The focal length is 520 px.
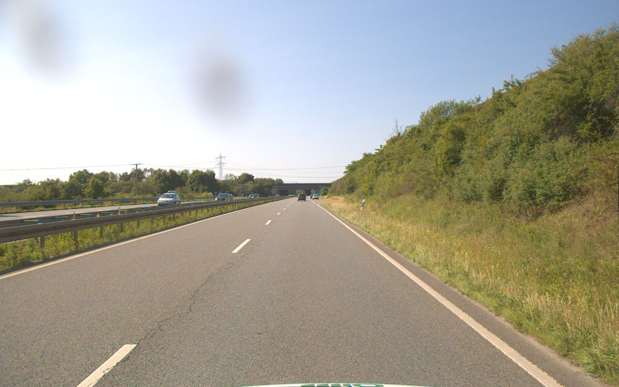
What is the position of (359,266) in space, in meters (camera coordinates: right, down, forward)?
(0.94, 1.50, 10.83)

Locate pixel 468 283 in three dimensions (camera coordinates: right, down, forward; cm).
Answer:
(244, 141, 825)

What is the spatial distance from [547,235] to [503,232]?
257cm

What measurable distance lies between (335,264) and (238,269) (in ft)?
7.02

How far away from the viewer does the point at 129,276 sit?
9.39m

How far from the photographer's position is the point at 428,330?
5.81 meters

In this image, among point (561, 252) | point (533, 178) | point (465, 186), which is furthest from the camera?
point (465, 186)

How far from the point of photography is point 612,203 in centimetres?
1198

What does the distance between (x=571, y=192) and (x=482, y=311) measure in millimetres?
9117

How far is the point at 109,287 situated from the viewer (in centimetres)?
827

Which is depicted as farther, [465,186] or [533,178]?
[465,186]

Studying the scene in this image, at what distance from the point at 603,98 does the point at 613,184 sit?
134 inches

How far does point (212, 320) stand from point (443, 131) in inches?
964

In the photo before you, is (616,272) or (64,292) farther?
(616,272)

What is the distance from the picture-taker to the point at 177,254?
41.5 feet

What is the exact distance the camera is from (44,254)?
12.4 metres

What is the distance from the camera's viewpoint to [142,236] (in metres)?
18.2

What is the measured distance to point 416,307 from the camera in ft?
22.9

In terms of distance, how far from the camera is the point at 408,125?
44.2 metres

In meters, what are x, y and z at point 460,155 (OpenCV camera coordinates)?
(7.06, -1.60, 25.12)

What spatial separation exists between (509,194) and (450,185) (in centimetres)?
716

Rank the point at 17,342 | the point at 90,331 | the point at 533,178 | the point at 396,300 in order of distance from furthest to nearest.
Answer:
1. the point at 533,178
2. the point at 396,300
3. the point at 90,331
4. the point at 17,342

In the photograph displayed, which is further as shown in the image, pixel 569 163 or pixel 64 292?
pixel 569 163
